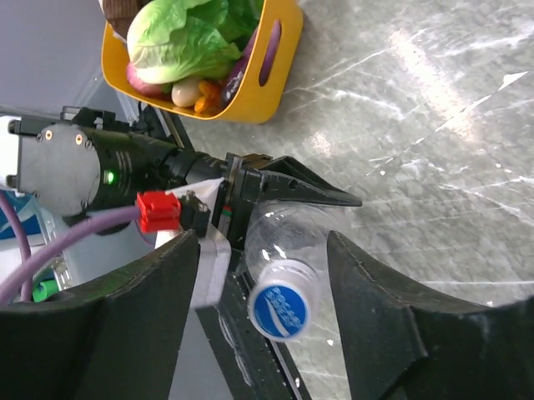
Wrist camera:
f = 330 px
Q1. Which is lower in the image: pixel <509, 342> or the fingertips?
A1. Pixel <509, 342> is lower in the image.

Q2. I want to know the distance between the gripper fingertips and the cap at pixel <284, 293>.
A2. About 0.026 metres straight-line.

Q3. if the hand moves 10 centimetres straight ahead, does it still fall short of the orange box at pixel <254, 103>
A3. Yes

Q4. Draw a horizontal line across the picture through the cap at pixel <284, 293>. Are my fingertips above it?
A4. Yes.

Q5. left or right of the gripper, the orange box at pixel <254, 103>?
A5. Looks like left.

